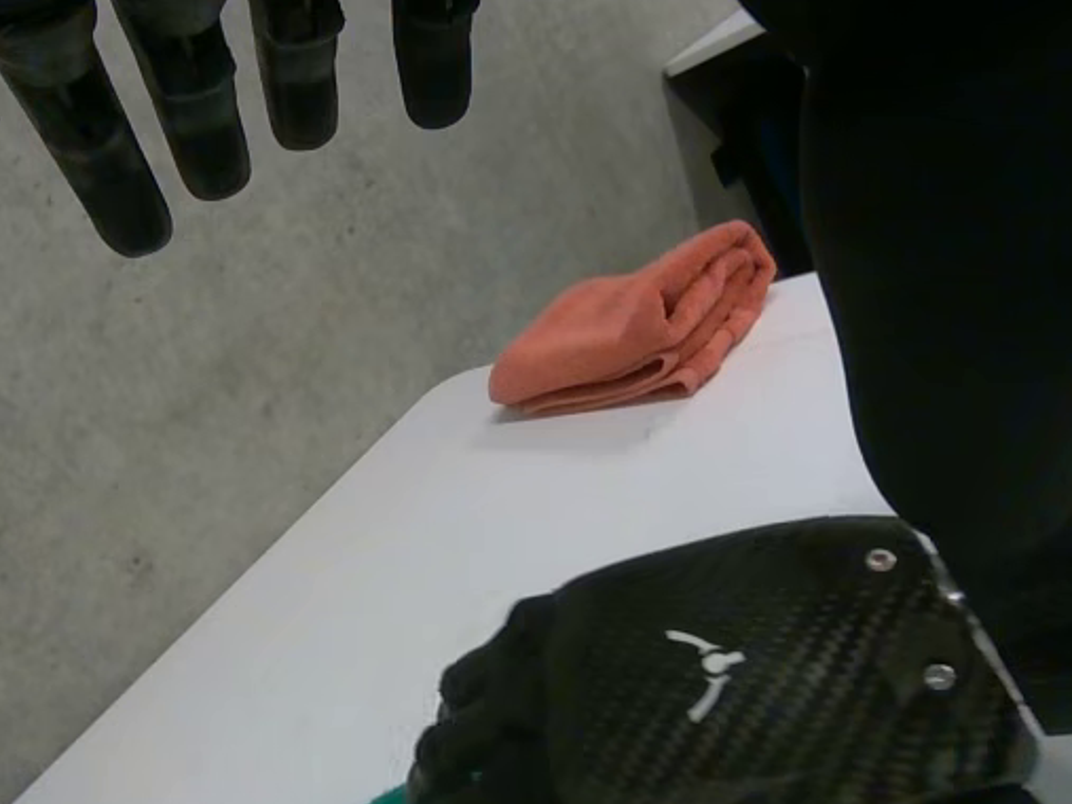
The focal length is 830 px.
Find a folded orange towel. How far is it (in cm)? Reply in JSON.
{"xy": [637, 326], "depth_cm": 62.3}
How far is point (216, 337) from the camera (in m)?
0.81
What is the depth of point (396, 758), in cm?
43.1
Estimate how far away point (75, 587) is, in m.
0.68
